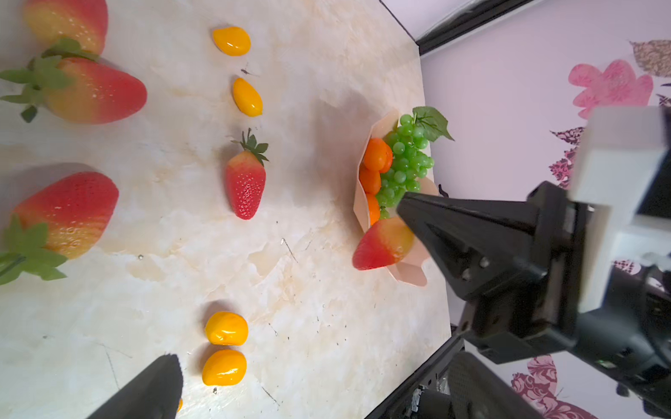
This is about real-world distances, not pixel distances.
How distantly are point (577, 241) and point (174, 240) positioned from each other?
27.3 centimetres

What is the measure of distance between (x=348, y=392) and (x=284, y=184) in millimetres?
267

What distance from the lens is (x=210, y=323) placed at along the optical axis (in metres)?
0.23

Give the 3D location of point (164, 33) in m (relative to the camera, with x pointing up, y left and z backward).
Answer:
(0.142, 0.148, -0.235)

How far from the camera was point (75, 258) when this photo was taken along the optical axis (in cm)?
15.4

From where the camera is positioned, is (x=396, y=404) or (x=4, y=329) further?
(x=396, y=404)

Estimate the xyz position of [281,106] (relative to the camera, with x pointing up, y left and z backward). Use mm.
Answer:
(117, 66, -341)

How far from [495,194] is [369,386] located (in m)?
0.55

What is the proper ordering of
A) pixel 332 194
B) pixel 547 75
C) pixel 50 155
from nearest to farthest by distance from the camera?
pixel 50 155 < pixel 332 194 < pixel 547 75

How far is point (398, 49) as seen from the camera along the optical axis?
2.191ft

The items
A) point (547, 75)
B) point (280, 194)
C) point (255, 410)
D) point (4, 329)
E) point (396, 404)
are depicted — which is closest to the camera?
point (4, 329)

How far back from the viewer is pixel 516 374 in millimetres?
711

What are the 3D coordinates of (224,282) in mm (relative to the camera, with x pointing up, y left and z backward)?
(-62, 102, -252)

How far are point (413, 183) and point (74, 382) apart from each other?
0.44 m

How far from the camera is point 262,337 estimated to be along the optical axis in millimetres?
278

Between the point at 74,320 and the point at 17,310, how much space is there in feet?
0.09

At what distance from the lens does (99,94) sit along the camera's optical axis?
0.16m

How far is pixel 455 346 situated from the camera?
28.25 inches

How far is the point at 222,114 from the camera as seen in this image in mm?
272

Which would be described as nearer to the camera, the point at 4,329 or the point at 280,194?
the point at 4,329

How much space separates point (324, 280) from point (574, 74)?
0.71 metres

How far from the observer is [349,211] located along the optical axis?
0.43 metres

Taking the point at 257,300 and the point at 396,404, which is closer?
the point at 257,300
